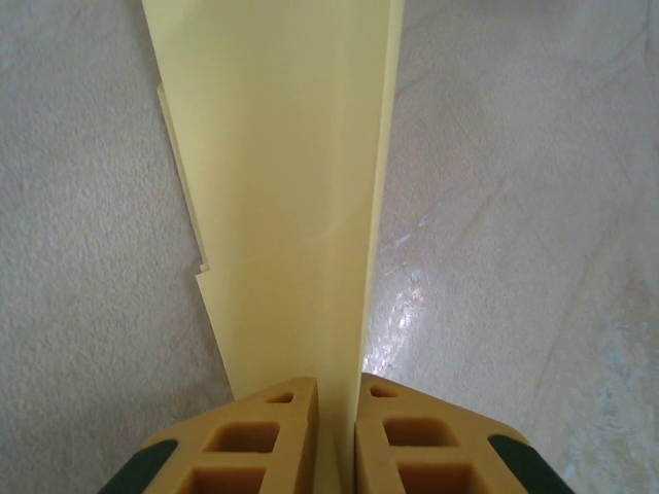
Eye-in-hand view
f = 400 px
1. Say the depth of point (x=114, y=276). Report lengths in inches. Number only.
3.3
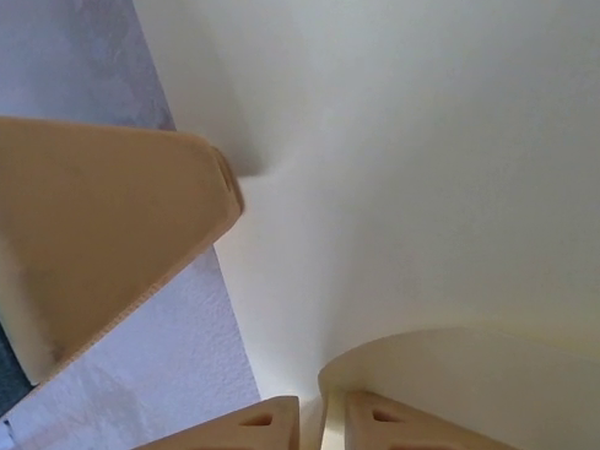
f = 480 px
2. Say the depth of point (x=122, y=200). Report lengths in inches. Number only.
2.7
